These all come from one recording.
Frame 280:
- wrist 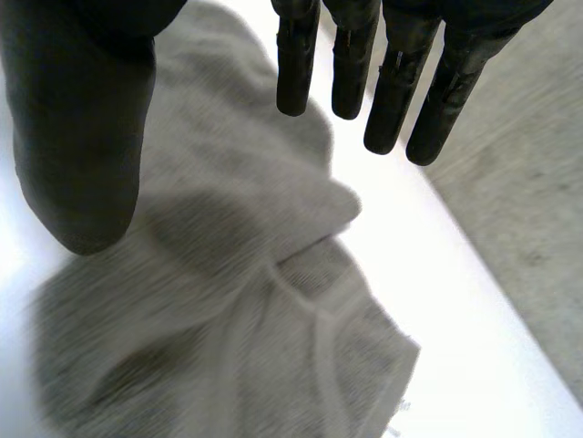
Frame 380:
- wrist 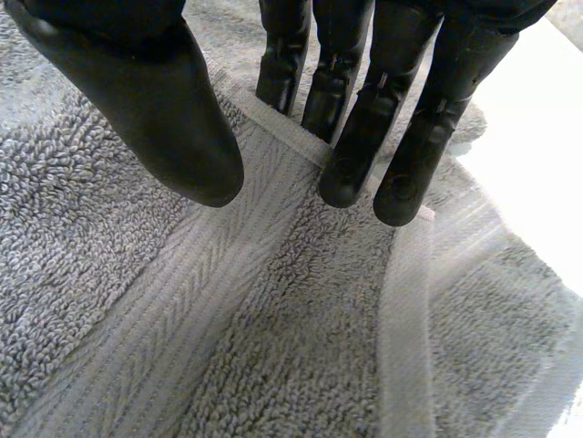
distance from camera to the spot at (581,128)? About 38.0 cm.
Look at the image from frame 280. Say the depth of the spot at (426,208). About 60.8 cm.
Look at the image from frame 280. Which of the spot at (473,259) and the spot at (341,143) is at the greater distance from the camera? The spot at (473,259).
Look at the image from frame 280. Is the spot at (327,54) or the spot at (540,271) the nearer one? The spot at (540,271).
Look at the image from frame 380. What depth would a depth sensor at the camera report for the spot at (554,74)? About 43.2 cm.
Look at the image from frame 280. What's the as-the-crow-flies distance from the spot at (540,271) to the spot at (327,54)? About 58.2 cm.
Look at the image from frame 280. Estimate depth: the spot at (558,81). About 55.9 cm.
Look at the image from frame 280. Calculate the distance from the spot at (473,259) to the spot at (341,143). About 31.2 cm.
